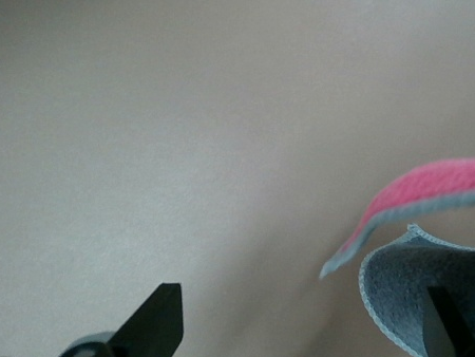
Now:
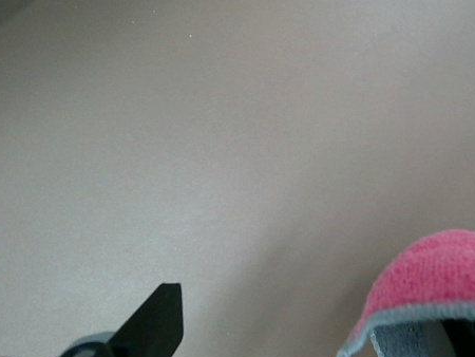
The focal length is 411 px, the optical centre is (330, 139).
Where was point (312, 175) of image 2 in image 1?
[311, 137]
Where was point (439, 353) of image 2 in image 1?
on the gripper
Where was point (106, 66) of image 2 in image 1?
[98, 16]
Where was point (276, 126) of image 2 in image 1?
[274, 85]
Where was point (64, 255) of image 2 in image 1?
[55, 209]
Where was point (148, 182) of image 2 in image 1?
[142, 137]
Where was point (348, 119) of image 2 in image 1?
[349, 81]
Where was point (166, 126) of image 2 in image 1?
[161, 81]
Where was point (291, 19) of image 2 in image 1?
out of view
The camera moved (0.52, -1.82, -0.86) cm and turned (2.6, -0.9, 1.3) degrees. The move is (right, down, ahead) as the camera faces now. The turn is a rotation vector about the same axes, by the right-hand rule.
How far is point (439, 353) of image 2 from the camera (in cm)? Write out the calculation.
Same point in image 1: it moves with the camera, so can't triangulate
Depth ~ 12.6 cm
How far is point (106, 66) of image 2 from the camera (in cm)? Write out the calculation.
Same point in image 1: (98, 16)
Lens distortion: small
With the camera's turn undone = (98, 16) rotated by (-2.6, 0.9, -1.3) degrees = (107, 42)
Shift in y = 42 - 66 = -24 px
Pixels from centre = 42 - 139 = -97 px
Depth = (focal length * move down - pixels from centre * move ahead) / shift = (411 * (-1.82) - (-97) * (-0.86)) / (-24) = (-748.02 - 83.42) / (-24) = -831.44 / (-24) = 34.6 cm
